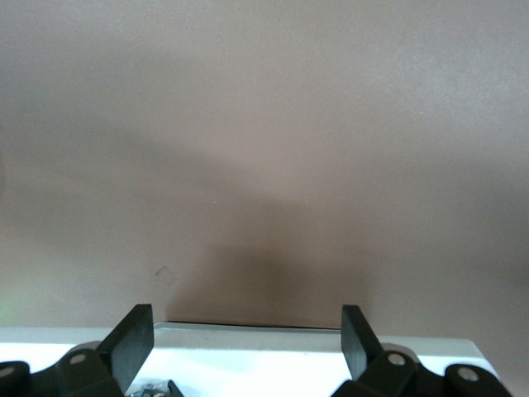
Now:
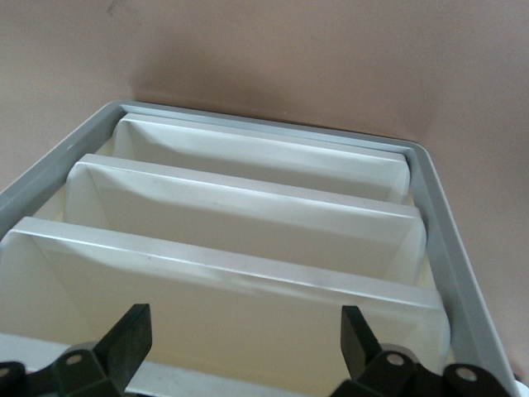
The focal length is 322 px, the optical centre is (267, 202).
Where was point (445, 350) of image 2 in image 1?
out of view
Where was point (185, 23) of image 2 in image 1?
[205, 279]
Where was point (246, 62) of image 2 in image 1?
[245, 296]
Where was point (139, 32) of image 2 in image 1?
[175, 284]
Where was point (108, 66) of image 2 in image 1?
[151, 303]
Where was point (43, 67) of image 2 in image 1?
[104, 306]
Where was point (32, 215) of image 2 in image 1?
out of view
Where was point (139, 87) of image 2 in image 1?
[171, 313]
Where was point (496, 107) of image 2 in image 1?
[405, 308]
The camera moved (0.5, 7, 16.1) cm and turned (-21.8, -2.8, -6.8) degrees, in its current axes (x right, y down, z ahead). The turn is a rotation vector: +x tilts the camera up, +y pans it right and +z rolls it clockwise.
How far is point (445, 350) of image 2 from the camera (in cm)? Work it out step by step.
Same point in image 1: out of view, so can't triangulate
Depth ≈ 16.3 cm
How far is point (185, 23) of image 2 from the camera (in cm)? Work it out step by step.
Same point in image 1: (205, 279)
Lens distortion: small
Corrected for the turn = (205, 279) rotated by (21.8, 2.8, 6.8) degrees = (221, 148)
Parallax in y = 148 − 23 = 125 px
Pixels from centre = 148 − 202 = -54 px
Depth = (focal length × move down − pixels from centre × move ahead) ÷ parallax = (322 × 7 − (-54) × 16.1) ÷ 125 = (2254 − (-869.4)) ÷ 125 = 3123.4 ÷ 125 = 25.0 cm
